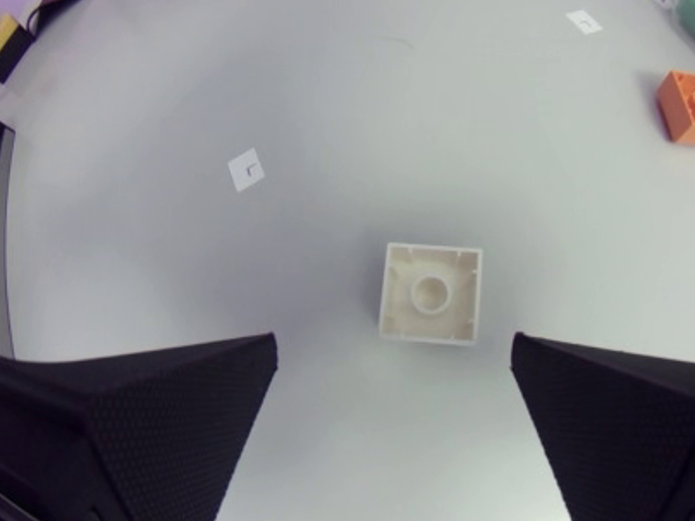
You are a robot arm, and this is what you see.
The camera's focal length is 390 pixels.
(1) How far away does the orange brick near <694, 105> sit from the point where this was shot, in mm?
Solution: 116 millimeters
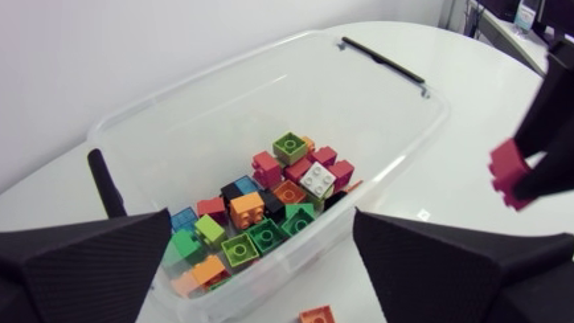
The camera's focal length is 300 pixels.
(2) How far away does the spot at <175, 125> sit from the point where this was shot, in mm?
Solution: 268 millimeters
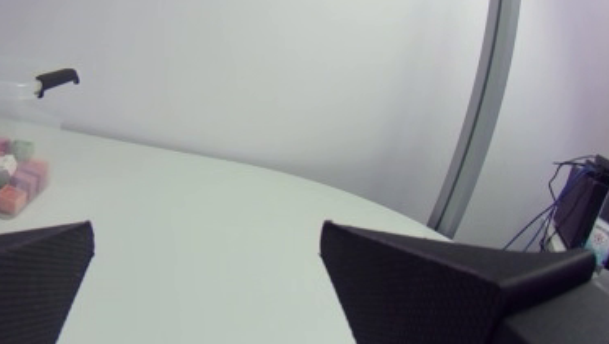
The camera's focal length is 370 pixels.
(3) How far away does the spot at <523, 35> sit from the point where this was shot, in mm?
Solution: 906 millimeters
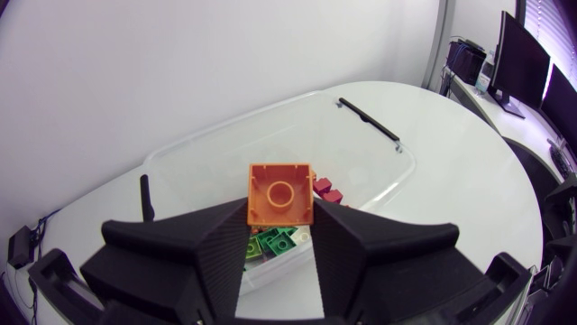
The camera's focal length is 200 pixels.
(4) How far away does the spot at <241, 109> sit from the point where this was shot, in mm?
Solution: 558 millimeters
